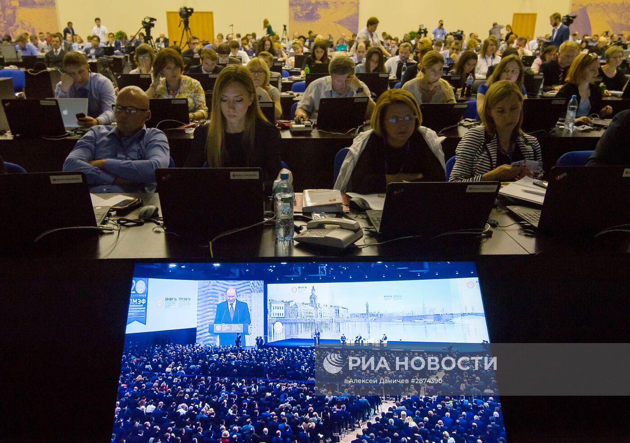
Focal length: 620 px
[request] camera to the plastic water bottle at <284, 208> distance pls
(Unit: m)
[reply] That's 1.880 metres.
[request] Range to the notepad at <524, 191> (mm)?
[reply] Looks like 2170 millimetres.
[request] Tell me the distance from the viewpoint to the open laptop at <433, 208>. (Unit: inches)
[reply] I'd say 70.4 inches.
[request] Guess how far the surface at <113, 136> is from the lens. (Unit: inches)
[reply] Close to 100.5 inches.
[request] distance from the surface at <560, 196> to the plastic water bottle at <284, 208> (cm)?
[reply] About 80.4 centimetres apart.
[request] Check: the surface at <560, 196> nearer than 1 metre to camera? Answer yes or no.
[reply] No
